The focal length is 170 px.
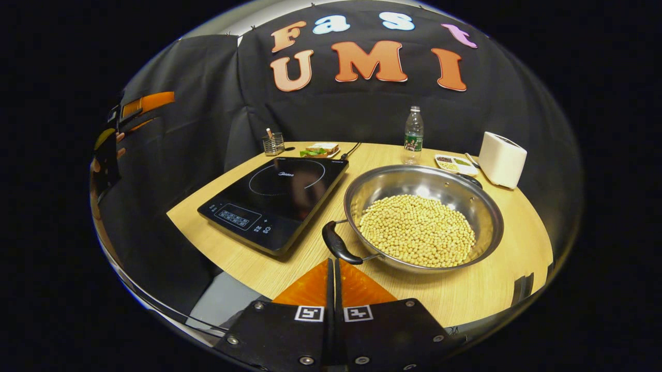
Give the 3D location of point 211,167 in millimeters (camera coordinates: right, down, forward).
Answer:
(-773, -162, 854)

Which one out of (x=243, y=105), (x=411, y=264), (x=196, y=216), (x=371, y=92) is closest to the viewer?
(x=411, y=264)

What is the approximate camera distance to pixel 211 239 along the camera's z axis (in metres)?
0.278

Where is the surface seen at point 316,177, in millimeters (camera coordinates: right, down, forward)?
(-38, -33, 390)

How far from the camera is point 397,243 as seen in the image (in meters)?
0.243

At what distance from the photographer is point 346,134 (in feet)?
2.898

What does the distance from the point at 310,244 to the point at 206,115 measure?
43.06 inches

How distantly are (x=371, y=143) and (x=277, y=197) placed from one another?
0.627m

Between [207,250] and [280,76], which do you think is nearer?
[207,250]

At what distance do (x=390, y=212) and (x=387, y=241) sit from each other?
2.94 inches

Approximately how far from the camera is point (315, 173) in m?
0.404

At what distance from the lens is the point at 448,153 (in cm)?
60.6

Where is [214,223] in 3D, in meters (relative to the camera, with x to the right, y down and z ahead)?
(-0.234, 0.076, 0.264)

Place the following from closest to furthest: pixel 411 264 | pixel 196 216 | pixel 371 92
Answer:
pixel 411 264 → pixel 196 216 → pixel 371 92

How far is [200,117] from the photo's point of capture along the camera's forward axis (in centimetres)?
69.1

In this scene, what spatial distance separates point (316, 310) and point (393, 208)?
28.2 cm

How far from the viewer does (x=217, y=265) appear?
0.722 feet

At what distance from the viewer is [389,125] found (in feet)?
2.529

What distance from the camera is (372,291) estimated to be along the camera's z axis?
0.089 metres

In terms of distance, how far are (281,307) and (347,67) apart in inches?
38.01

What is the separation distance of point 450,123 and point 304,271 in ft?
3.021

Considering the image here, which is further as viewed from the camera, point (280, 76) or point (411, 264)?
point (280, 76)

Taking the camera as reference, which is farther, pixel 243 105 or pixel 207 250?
pixel 243 105
